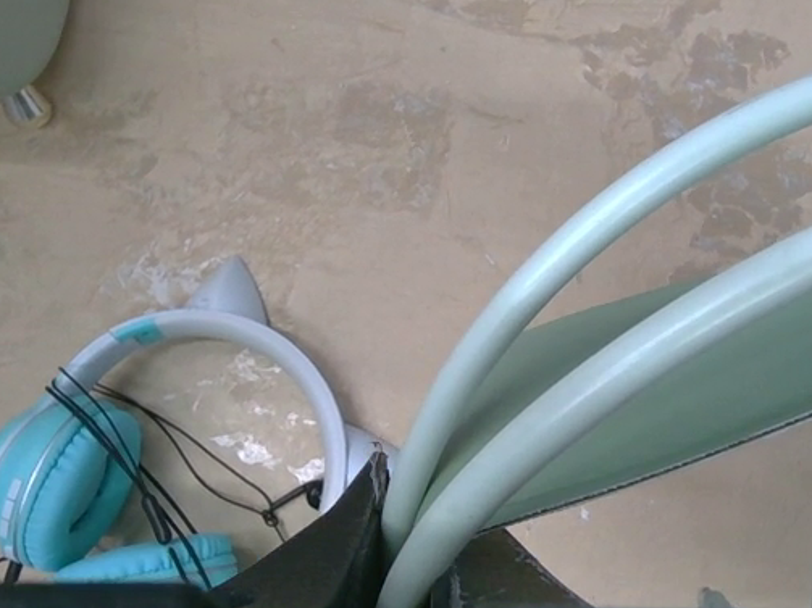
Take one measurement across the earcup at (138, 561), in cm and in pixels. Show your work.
Physical span ≈ 7.2 cm
Edges: (78, 561), (236, 561)
Apparent span = 236 − 78 = 158 px
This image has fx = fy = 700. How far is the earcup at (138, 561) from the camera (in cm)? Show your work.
Distance = focal length × physical span ÷ apparent span = 700 × 7.2 ÷ 158 = 31.9 cm
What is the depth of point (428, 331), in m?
0.41
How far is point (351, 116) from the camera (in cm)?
42.8
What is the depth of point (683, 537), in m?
0.39
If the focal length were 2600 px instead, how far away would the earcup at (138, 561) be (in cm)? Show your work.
Distance = focal length × physical span ÷ apparent span = 2600 × 7.2 ÷ 158 = 118.5 cm
